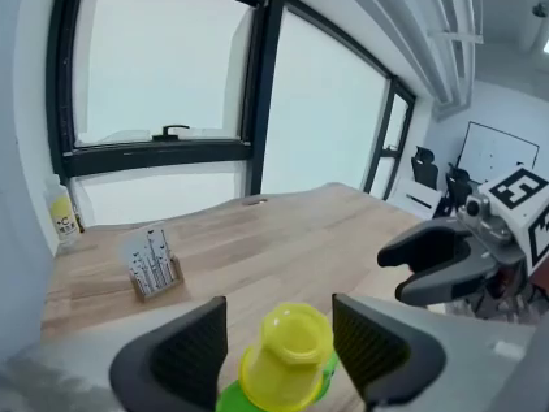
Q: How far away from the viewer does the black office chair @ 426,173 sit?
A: 207.1cm
